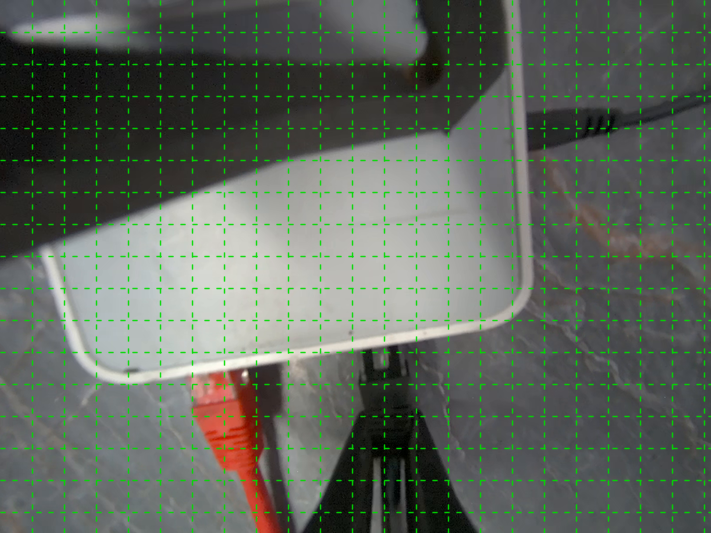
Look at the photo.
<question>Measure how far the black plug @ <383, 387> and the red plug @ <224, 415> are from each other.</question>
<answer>Roughly 46 mm</answer>
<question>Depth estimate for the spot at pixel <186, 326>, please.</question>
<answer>Roughly 76 mm</answer>
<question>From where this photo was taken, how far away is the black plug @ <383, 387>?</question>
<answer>Roughly 81 mm</answer>
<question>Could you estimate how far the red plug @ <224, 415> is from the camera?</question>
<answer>Roughly 91 mm</answer>
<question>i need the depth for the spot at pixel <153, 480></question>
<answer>Roughly 111 mm</answer>
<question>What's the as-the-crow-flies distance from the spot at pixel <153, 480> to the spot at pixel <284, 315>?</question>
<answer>Roughly 85 mm</answer>
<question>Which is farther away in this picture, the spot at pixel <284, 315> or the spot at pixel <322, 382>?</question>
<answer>The spot at pixel <322, 382></answer>
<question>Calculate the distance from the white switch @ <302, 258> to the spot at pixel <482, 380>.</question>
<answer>Roughly 67 mm</answer>
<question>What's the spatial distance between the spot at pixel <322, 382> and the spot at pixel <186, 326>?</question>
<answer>Roughly 42 mm</answer>
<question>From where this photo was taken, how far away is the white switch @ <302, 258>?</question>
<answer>Roughly 69 mm</answer>
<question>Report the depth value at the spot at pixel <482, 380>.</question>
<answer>Roughly 92 mm</answer>
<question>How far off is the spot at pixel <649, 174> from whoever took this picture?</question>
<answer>Roughly 75 mm</answer>
